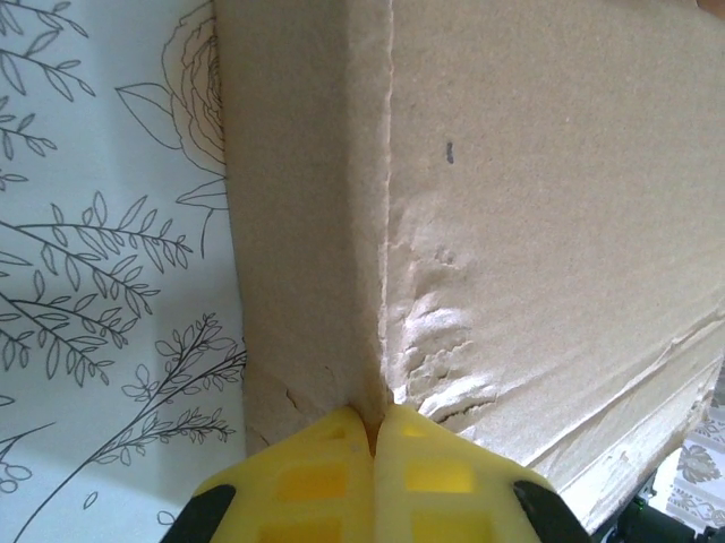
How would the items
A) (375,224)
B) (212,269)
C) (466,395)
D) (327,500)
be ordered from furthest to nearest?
1. (466,395)
2. (212,269)
3. (375,224)
4. (327,500)

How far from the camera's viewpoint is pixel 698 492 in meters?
0.737

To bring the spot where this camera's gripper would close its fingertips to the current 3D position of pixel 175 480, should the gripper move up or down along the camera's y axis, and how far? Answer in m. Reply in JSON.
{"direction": "down", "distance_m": 0.021}

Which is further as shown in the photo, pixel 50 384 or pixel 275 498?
pixel 50 384

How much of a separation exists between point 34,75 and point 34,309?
0.044 m

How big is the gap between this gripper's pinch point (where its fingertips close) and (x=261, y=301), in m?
0.042

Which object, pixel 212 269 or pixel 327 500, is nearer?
pixel 327 500

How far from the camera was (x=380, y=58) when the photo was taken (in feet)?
0.260

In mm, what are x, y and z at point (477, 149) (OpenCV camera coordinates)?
(27, -30, 108)

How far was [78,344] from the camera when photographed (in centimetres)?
9.3

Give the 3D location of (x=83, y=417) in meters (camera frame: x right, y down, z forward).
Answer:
(-0.063, 0.033, 0.097)

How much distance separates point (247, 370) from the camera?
122mm

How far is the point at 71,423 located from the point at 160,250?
4.2 centimetres

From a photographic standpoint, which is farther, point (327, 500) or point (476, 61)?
point (476, 61)

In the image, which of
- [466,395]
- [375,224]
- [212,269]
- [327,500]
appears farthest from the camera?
[466,395]

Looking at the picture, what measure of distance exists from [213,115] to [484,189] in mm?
69

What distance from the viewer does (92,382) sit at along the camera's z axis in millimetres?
97

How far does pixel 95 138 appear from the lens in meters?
0.087

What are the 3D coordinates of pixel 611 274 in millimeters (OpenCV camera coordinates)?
(105, 1, 188)

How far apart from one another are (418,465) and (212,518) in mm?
32

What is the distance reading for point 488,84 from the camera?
105 millimetres

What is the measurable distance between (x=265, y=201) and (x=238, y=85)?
0.085ft

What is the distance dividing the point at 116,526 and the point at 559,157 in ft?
0.518

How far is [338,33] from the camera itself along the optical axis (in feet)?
0.251

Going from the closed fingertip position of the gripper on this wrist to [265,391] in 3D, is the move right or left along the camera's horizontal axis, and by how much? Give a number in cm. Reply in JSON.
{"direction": "left", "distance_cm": 2.9}

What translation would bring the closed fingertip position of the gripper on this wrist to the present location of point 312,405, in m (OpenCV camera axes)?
(-0.015, -0.003, 0.011)

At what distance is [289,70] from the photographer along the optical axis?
8.5cm
